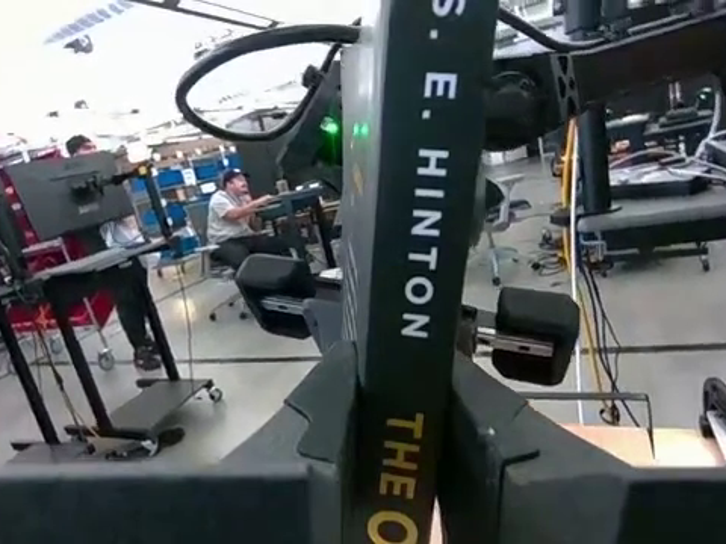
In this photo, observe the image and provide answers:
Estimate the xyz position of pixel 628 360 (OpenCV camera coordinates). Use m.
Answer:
(1.205, 0.403, 2.258)

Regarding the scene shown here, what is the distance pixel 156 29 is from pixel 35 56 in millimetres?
996

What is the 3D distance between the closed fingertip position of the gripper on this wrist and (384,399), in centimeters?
3.0

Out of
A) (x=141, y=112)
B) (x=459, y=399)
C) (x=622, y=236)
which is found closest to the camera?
(x=459, y=399)

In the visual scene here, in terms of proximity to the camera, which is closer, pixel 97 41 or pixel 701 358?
pixel 701 358

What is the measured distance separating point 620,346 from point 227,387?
2.092 metres

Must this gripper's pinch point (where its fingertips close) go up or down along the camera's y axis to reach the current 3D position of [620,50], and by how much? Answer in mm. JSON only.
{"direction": "up", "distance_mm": 164}

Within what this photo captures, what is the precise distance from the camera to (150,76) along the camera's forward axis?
4.301m

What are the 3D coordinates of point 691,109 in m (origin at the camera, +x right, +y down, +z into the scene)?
(2.077, -1.028, 3.160)

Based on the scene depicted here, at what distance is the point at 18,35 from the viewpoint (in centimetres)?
377.0

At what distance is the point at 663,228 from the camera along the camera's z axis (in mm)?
831

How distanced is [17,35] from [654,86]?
4847mm

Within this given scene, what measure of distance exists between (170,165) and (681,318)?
4090 millimetres

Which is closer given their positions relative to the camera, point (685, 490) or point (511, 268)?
point (685, 490)

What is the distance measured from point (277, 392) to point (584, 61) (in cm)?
252.9

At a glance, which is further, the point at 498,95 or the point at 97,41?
the point at 97,41

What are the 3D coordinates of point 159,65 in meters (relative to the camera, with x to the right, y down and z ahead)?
(-1.814, -1.837, 4.288)

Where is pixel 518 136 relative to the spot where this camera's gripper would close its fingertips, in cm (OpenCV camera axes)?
(9.2, -10.6, 20.5)

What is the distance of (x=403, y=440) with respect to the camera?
81mm

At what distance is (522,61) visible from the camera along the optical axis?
309mm

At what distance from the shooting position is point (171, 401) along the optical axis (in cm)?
251.9

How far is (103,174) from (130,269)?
1.617 feet

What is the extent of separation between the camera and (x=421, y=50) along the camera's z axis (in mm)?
68

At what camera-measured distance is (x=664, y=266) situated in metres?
3.211

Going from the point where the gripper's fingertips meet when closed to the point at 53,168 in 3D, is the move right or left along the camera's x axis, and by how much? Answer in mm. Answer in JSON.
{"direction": "left", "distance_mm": 1416}

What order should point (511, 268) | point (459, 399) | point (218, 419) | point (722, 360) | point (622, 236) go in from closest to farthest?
point (459, 399), point (622, 236), point (722, 360), point (218, 419), point (511, 268)

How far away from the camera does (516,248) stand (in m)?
3.936
